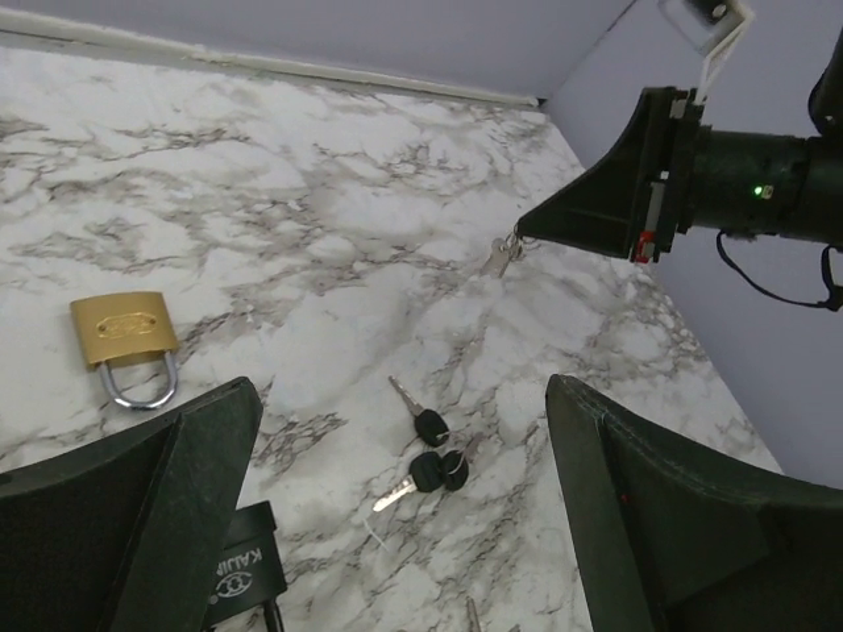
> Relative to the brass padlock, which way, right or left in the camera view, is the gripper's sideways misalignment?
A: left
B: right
B
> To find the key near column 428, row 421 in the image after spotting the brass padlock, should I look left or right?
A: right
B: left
A
